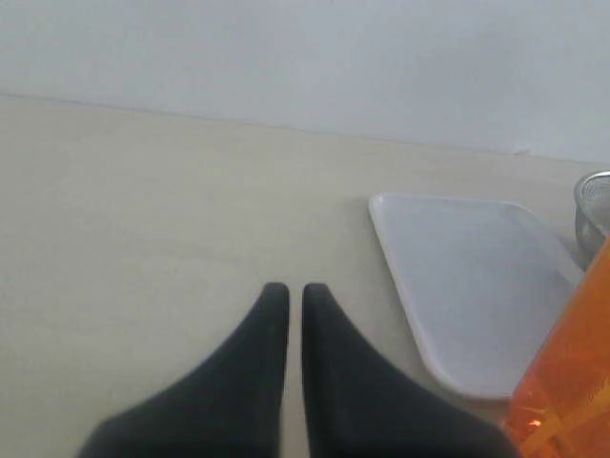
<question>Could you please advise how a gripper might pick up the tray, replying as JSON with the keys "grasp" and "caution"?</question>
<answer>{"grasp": "pinch the rim on a side that is clear of other objects", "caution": "lift slowly and keep it level, avoiding the items close by"}</answer>
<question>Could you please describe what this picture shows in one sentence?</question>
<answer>Dark gripper fingers reach over a pale tabletop that holds a shallow whitish tray, with part of a round metallic item and a shiny orange object at the right edge.</answer>
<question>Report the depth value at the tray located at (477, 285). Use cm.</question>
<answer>It's roughly 42.5 cm from the lens.</answer>
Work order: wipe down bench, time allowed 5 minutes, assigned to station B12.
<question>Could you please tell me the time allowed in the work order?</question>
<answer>5 minutes</answer>
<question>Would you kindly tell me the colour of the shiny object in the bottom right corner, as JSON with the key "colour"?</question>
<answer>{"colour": "orange"}</answer>
